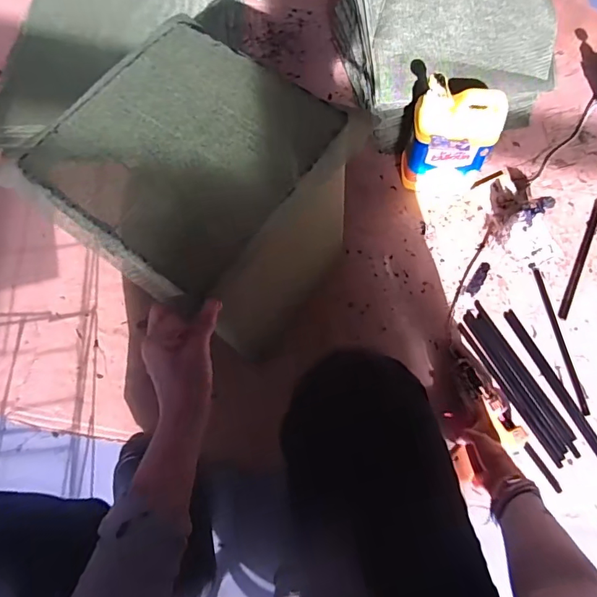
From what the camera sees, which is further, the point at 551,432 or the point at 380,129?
the point at 380,129

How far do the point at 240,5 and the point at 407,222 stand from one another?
0.69m

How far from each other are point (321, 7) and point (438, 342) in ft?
2.81

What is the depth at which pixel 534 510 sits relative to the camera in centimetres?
56.9

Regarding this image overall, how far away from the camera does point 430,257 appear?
35.69 inches

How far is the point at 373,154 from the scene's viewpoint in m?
0.99

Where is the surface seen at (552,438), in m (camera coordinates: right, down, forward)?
(0.429, 0.229, 0.801)

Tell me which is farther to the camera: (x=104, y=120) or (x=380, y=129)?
(x=380, y=129)

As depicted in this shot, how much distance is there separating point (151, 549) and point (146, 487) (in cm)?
4.3

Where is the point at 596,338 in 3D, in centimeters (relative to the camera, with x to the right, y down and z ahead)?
(54.7, 6.7, 84.3)

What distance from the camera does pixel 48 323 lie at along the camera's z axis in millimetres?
924

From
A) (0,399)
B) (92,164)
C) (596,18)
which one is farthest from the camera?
(596,18)

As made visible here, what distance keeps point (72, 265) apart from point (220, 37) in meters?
0.59

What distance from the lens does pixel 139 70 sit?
0.57m

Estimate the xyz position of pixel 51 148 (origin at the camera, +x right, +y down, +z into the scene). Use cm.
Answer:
(-27.5, -17.3, 54.2)

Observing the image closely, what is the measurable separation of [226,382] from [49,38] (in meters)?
0.87

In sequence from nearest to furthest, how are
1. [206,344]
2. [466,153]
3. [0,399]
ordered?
[206,344] → [466,153] → [0,399]

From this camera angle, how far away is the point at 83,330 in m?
0.92

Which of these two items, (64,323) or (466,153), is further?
(64,323)

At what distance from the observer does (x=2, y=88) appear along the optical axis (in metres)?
1.06

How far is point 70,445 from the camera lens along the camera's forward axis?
873 mm

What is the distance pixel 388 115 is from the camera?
0.85 metres

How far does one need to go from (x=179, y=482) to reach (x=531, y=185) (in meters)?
0.86
